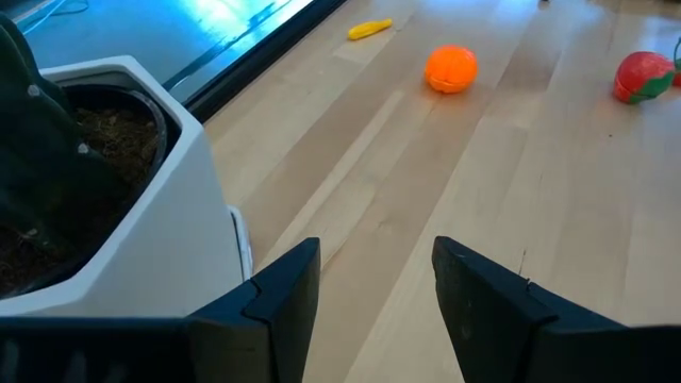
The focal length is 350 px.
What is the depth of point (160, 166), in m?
0.137
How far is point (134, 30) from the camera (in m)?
1.961
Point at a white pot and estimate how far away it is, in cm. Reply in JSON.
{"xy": [171, 261], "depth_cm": 14.5}
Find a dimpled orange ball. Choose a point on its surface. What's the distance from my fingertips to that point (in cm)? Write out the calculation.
Where the fingertips would meet: at (375, 255), depth: about 11.0 cm
Dimpled orange ball: at (452, 64), depth: about 34.7 cm
Forward = object depth - fingertip depth = 34.7 - 11.0 = 23.7 cm
Right of the fingertips: about 10.0 cm
Down from the fingertips: about -15.1 cm
Distance = sqrt(forward^2 + right^2 + down^2) = sqrt(23.7^2 + 10.0^2 + (-15.1)^2) = 29.8 cm
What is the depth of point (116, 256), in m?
0.113
